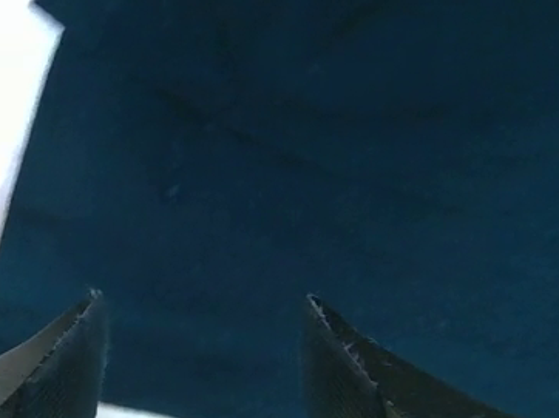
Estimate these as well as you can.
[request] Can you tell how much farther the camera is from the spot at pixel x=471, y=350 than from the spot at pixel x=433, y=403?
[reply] about 18.2 centimeters
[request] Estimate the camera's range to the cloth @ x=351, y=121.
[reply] about 21.4 centimeters
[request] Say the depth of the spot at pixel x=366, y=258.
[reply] about 24.0 centimeters
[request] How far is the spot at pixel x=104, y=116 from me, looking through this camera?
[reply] about 19.8 centimeters
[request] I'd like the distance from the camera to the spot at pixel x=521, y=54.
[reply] about 21.5 centimeters
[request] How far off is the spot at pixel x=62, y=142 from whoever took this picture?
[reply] about 19.9 centimeters
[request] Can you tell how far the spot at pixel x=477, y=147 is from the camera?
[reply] about 22.7 centimeters
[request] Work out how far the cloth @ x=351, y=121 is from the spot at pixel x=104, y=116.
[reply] about 8.5 centimeters
